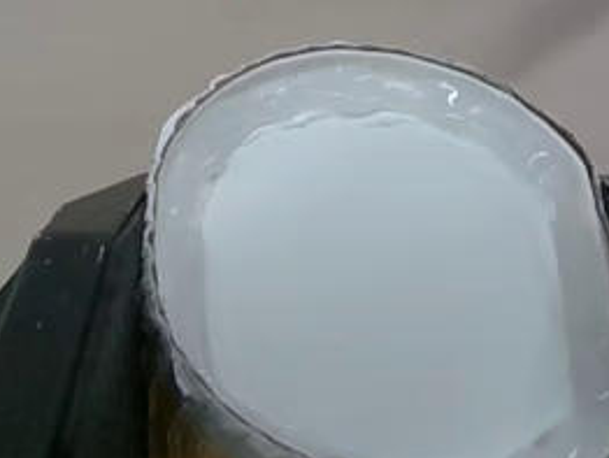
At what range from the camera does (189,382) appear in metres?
0.077

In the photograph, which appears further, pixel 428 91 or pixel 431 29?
pixel 431 29

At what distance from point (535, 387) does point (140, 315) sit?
3.6cm

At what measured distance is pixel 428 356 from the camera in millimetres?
85

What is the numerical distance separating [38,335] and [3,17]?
169 mm

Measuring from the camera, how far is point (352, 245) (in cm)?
9.3

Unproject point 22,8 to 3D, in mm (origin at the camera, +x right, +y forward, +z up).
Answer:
(-69, 221, 54)

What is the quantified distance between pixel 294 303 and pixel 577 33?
0.198 m

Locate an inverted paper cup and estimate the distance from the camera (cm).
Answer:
[368,380], 8.2 cm

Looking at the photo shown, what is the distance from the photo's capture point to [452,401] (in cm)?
8.1

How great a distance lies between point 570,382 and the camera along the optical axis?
8.4cm

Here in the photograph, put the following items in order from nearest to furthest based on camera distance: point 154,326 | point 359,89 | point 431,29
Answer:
point 154,326
point 359,89
point 431,29

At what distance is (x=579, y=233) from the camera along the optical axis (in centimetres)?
9.5

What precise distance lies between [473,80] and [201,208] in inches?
1.46

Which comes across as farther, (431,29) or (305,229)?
(431,29)

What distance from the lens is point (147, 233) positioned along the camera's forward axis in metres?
0.089

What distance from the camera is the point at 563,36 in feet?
0.835

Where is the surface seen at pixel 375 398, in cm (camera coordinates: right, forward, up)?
(0.6, 8.0, -1.4)
